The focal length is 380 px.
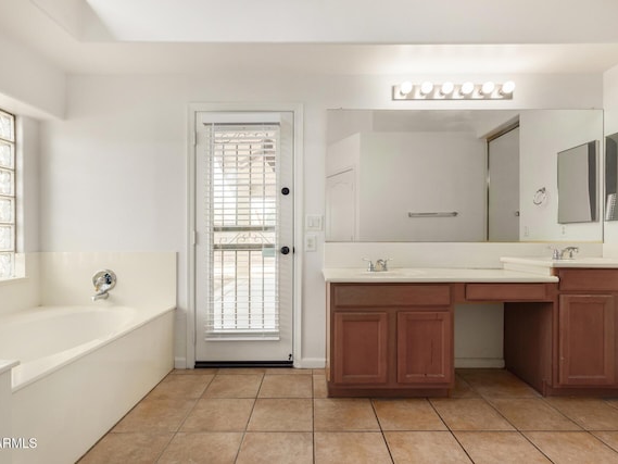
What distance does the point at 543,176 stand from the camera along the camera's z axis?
2.86m

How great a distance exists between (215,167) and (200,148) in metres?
0.20

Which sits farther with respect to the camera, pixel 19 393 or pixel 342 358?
pixel 342 358

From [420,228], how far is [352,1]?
160 cm

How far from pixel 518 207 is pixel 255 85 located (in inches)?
86.2

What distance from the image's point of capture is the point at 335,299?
2305 millimetres

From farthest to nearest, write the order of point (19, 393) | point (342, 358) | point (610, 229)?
point (610, 229) > point (342, 358) > point (19, 393)

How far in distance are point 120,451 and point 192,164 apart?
1.89 m

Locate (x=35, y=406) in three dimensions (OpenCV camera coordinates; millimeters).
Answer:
(-1082, 691, 1479)

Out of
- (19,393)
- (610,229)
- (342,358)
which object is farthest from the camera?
(610,229)

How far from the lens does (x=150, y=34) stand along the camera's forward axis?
7.65 feet

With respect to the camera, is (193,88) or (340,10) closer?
(340,10)

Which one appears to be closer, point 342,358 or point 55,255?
point 342,358

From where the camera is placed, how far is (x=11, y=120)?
2.67 metres

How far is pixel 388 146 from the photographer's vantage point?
9.29ft

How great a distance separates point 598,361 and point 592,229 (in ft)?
3.28

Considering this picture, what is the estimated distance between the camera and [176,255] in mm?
2867

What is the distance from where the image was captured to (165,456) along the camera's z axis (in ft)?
5.72

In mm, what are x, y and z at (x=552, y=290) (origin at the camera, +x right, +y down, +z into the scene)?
(1503, 363, 2329)

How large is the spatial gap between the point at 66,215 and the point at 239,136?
56.9 inches

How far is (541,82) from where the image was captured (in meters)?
2.86

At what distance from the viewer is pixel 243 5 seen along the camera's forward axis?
234 cm

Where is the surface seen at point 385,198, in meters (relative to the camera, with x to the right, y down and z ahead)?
(0.57, -0.25, 2.82)
